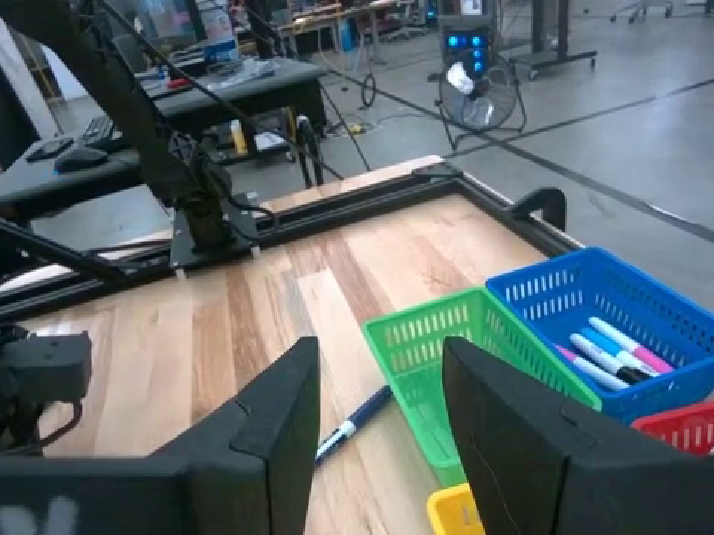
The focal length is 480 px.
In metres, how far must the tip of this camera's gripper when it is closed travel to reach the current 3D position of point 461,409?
0.024

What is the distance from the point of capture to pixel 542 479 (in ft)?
0.214

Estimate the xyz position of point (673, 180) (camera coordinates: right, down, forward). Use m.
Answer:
(1.544, -0.426, 2.414)

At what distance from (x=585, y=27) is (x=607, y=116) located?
2600 millimetres

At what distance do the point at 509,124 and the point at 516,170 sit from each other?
784 millimetres

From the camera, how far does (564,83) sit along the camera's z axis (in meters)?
4.010

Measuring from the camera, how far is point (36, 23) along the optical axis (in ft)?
1.343

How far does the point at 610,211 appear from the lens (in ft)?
7.405

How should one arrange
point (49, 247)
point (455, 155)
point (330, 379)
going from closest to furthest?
1. point (330, 379)
2. point (49, 247)
3. point (455, 155)

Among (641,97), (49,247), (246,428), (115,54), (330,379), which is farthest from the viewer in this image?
(641,97)

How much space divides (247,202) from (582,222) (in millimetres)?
1910

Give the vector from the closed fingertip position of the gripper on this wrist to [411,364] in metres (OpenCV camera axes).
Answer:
(0.041, 0.065, 0.310)

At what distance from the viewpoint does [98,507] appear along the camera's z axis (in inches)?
1.39

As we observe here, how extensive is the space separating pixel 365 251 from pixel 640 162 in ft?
8.419

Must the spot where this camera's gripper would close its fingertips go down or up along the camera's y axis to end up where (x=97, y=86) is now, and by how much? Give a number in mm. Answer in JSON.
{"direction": "up", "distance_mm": 203}

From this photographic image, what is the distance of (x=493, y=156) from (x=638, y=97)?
1.281 meters

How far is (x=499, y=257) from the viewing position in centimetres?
55.8

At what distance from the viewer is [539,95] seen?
383.3cm

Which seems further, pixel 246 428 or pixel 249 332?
pixel 249 332

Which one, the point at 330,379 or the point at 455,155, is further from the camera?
the point at 455,155

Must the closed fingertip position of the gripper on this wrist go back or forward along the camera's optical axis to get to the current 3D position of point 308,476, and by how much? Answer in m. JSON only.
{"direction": "back", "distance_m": 0.023}

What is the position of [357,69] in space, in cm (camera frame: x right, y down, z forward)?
(0.1, -202.0, 490.7)

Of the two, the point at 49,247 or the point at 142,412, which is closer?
the point at 142,412

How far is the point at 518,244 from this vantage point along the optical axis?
575mm

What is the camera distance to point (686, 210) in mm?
2165

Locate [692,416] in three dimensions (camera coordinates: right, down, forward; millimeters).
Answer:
(190, 85, 280)

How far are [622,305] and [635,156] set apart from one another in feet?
8.922
